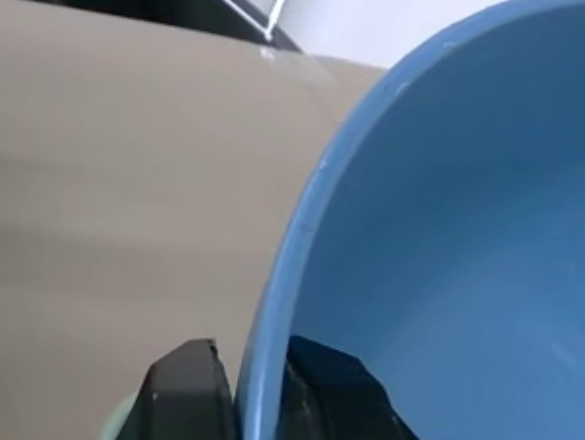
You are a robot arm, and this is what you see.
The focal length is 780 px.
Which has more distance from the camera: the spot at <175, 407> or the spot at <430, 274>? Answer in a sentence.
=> Depth comparison of the spot at <430, 274> and the spot at <175, 407>: the farther is the spot at <430, 274>.
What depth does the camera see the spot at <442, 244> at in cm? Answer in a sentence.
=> In camera coordinates, the spot at <442, 244> has a depth of 12.6 cm.
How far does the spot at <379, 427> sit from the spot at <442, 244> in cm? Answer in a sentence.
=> Measured point to point, the spot at <442, 244> and the spot at <379, 427> are 5.9 cm apart.
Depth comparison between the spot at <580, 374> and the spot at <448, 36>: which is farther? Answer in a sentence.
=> Of the pair the spot at <580, 374> and the spot at <448, 36>, the one farther out is the spot at <580, 374>.
